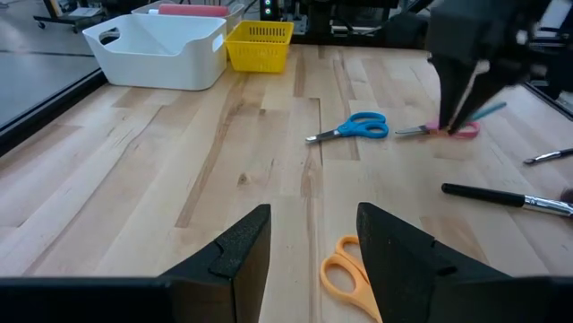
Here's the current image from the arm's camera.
**Question:** Leaving out the nearer of the orange scissors at [361, 297] and the blue scissors at [351, 128] to the camera, is the orange scissors at [361, 297] the one left?
**Answer:** no

**Question:** With only the camera's flash as light, would the orange scissors at [361, 297] receive more flash light than the blue scissors at [351, 128]?
**Answer:** yes

